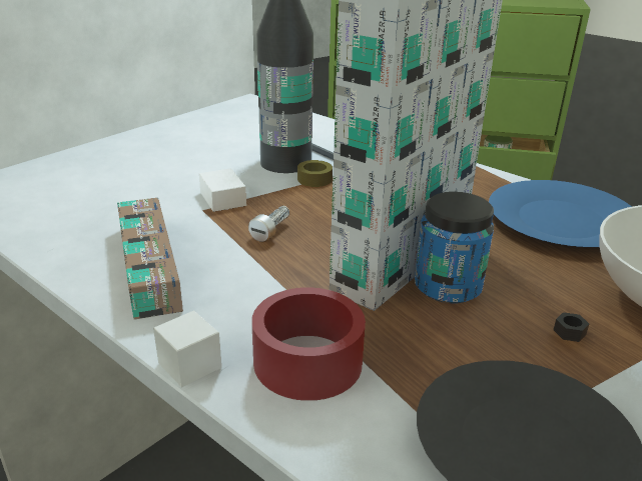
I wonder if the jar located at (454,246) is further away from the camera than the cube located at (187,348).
yes
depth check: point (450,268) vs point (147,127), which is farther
point (147,127)
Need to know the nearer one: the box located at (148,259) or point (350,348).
point (350,348)
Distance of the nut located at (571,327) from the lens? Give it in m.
0.606 metres
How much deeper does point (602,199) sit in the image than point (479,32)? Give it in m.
0.215 metres
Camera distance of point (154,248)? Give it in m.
0.668 metres
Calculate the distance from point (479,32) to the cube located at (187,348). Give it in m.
0.400 metres
